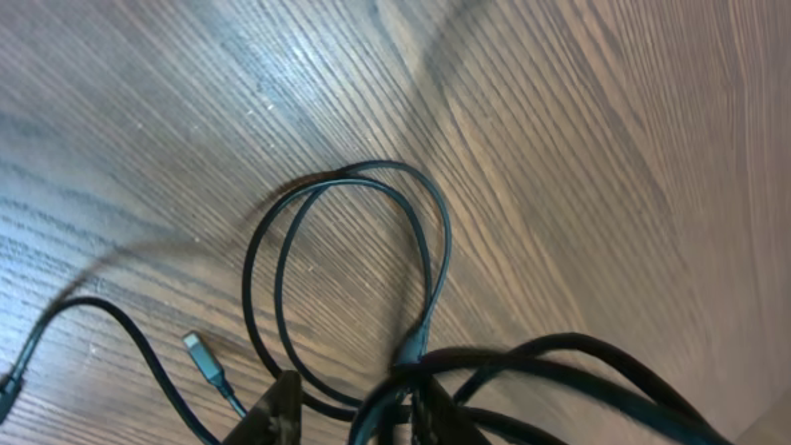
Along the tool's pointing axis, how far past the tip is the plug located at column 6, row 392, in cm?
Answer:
Around 9.6cm.
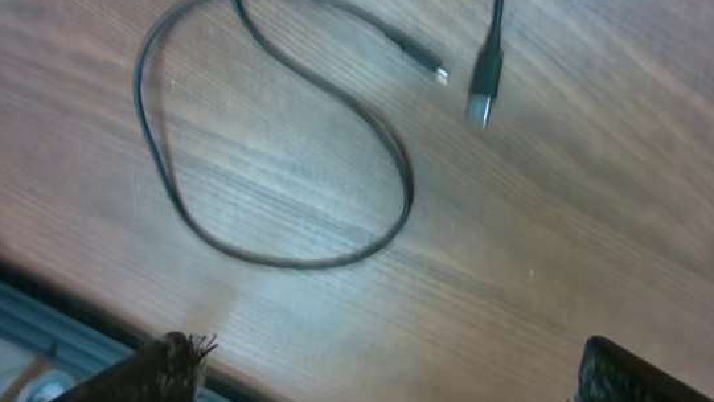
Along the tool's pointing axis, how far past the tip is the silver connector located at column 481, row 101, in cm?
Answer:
Around 17.0cm.
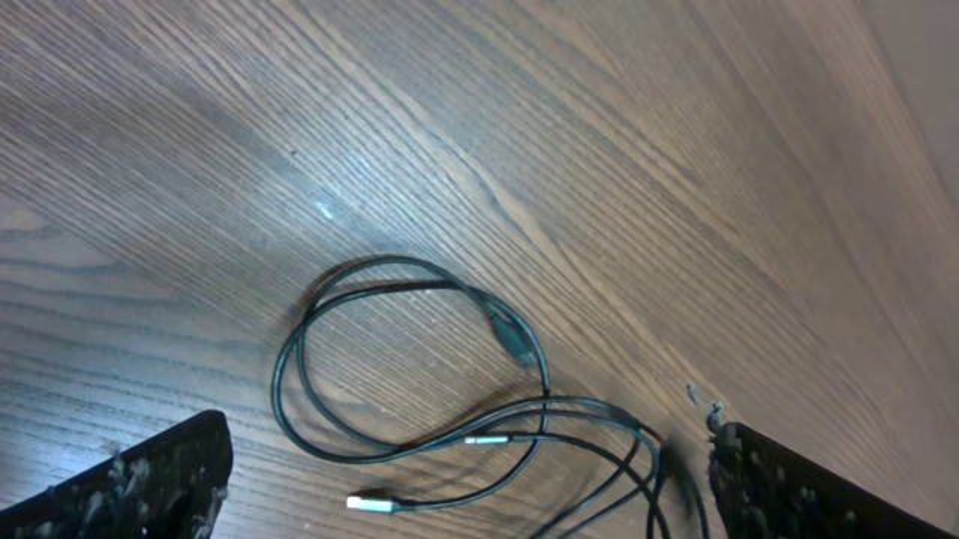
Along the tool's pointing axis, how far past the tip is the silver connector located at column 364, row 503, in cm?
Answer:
Around 14.2cm.
